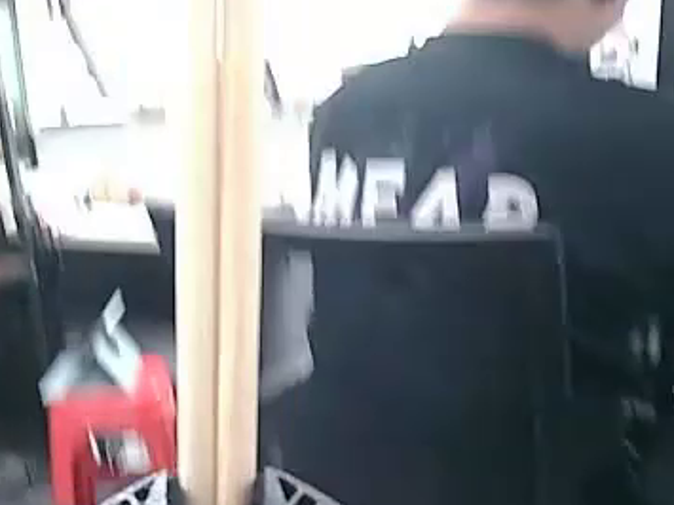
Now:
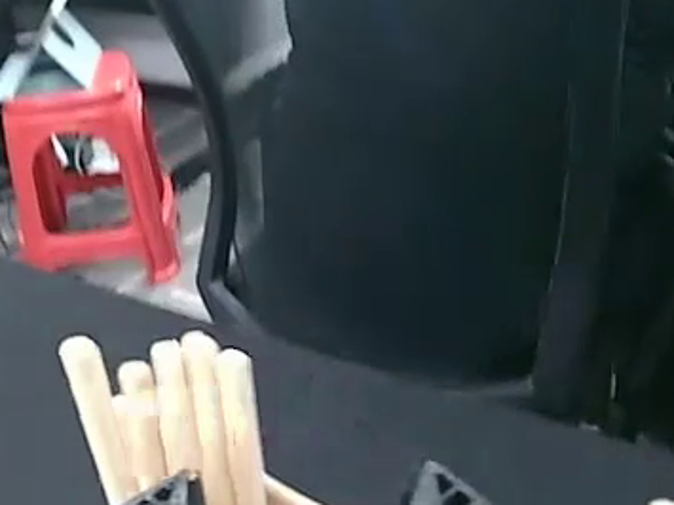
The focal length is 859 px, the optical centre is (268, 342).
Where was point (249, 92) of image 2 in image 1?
[279, 398]
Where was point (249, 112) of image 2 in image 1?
[271, 409]
